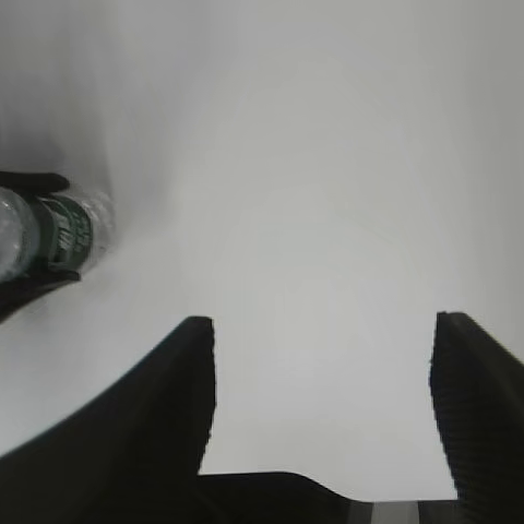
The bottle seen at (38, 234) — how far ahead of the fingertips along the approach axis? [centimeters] The bottle seen at (38, 234) is 18.6 cm ahead.
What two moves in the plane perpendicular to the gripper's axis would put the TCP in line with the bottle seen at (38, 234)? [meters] To center the bottle seen at (38, 234) on the tool axis, the gripper moves 0.159 m to the left and 0.049 m down.
